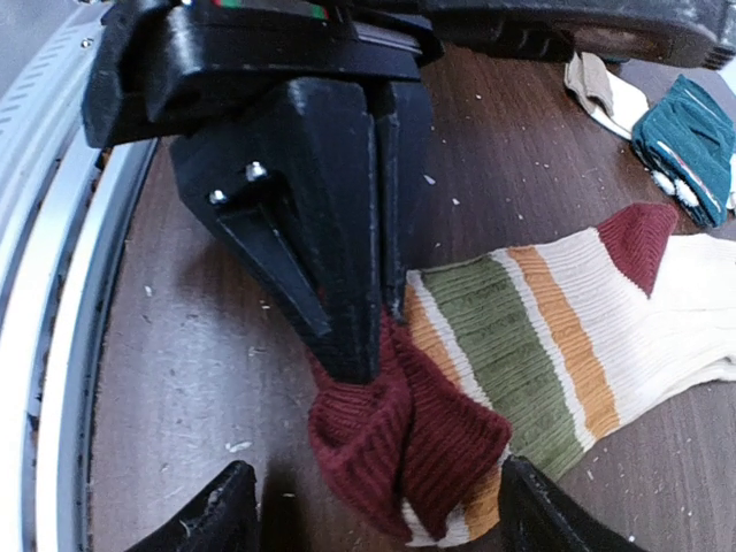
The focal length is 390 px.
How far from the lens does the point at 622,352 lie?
5.27 inches

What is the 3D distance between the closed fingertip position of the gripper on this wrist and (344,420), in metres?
0.019

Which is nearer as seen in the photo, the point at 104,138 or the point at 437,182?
the point at 104,138

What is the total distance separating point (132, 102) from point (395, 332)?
87 millimetres

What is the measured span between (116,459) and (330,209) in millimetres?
107

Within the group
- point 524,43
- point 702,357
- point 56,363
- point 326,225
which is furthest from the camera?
point 702,357

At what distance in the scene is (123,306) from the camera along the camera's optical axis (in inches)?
4.83

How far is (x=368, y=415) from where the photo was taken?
0.321 ft

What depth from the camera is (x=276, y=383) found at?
0.121 m

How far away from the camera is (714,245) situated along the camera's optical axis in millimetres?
171

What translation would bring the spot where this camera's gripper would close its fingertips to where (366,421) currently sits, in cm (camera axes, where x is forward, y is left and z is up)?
(0.3, 0.3, 1.7)

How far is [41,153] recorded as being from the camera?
14.4 cm

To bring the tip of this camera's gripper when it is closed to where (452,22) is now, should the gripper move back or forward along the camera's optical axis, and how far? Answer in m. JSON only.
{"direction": "back", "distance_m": 0.036}

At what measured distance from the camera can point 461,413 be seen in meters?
0.098

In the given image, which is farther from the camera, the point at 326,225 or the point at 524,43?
the point at 326,225

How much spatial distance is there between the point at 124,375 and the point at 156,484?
39 mm

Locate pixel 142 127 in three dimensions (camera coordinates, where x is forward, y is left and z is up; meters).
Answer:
(0.078, 0.056, 0.035)

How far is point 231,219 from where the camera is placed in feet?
0.351

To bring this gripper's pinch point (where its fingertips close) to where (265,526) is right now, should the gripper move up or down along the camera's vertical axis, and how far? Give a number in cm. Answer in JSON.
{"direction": "down", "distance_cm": 2.3}

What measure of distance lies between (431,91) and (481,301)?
0.132 m

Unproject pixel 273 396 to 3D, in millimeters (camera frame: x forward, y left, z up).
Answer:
(119, 32, -39)

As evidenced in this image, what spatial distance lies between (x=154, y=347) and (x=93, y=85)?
0.284 ft

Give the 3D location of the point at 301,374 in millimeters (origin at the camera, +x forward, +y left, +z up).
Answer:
(124, 23, -33)

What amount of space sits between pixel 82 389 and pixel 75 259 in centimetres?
5.3

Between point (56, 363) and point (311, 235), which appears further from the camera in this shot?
point (56, 363)

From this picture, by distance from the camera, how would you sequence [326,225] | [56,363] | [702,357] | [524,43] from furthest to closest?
[702,357] > [56,363] > [326,225] > [524,43]

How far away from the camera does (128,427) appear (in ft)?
0.344
